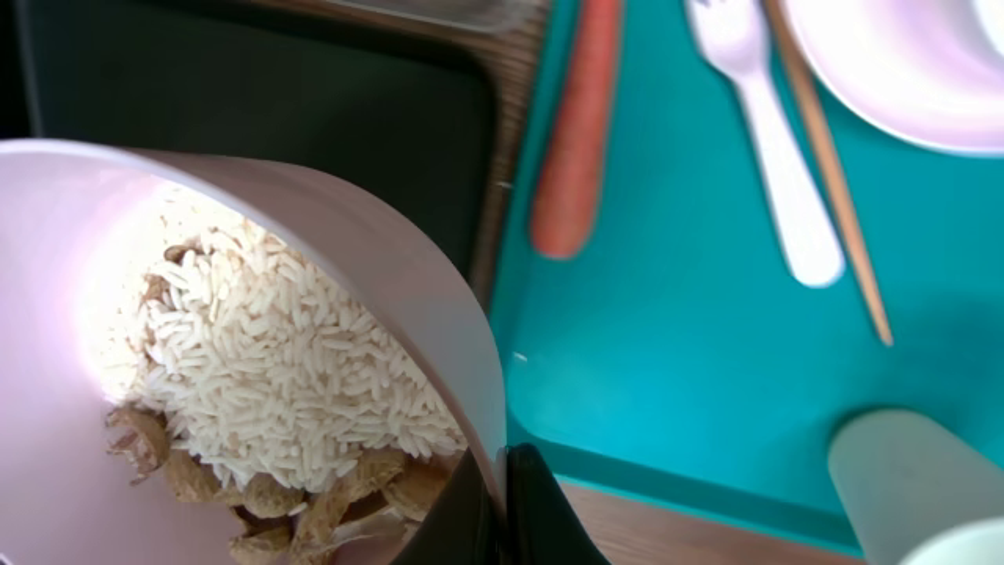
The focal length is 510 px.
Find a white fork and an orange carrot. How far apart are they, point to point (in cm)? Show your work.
White fork: at (738, 41), depth ≈ 20.8 cm
Orange carrot: at (567, 203), depth ≈ 22.2 cm
Offset across the image ≈ 9.4 cm
Depth offset = 22.2 - 20.8 = 1.4 cm
Straight-line distance = √(offset across the image² + depth offset²) = √(9.4² + 1.4²) = 9.5 cm
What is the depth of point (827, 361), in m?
0.256
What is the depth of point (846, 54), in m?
0.200
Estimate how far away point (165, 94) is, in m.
0.258
